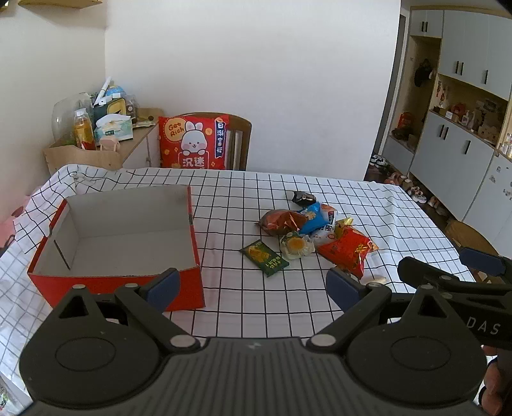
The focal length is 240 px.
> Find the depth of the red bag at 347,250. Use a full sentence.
From the viewpoint of this photo, the red bag at 347,250 is 433 millimetres away.
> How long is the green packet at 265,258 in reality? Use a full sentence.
Measured end to end, the green packet at 265,258 is approximately 80 millimetres.
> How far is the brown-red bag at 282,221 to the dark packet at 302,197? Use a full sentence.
The Euclidean distance from the brown-red bag at 282,221 to the dark packet at 302,197 measures 141 millimetres.
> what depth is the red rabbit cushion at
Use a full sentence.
The distance between the camera and the red rabbit cushion comes out to 1107 millimetres.
